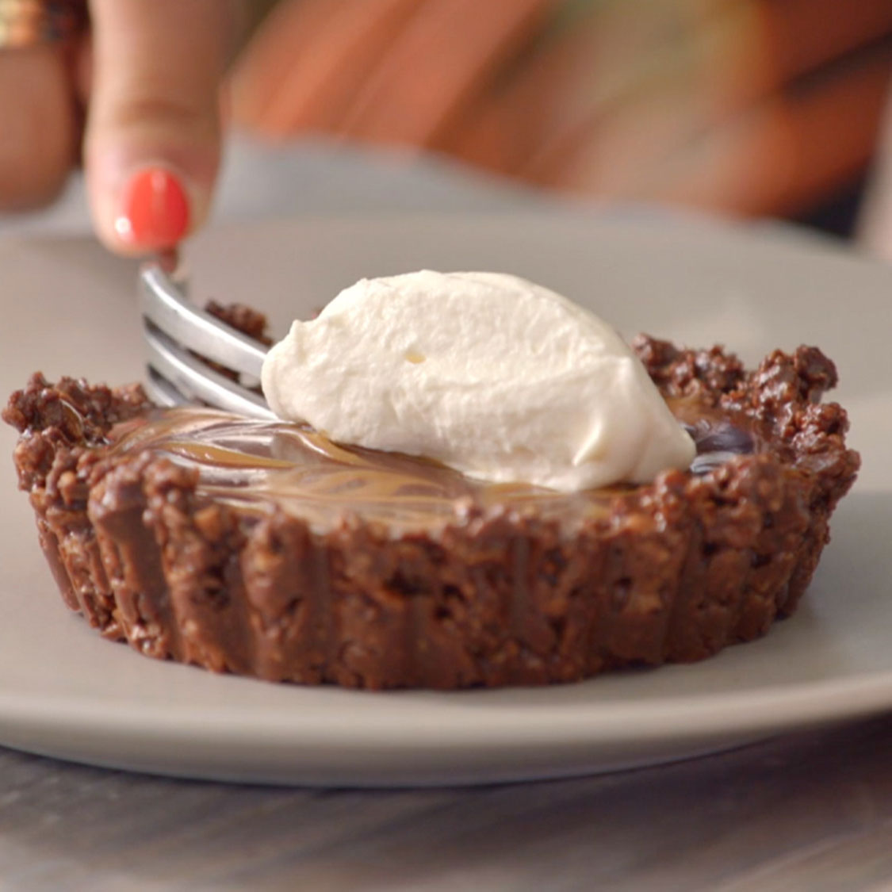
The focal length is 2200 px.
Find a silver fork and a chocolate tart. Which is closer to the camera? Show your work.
Silver fork: pixel (200, 338), depth ≈ 31.9 cm
Chocolate tart: pixel (434, 535), depth ≈ 25.0 cm
Depths: 25.0 < 31.9
Closer to the camera: chocolate tart
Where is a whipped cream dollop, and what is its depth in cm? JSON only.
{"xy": [476, 380], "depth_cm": 27.1}
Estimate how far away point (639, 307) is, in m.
0.40
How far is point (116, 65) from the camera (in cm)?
42.7
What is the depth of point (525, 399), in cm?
26.8
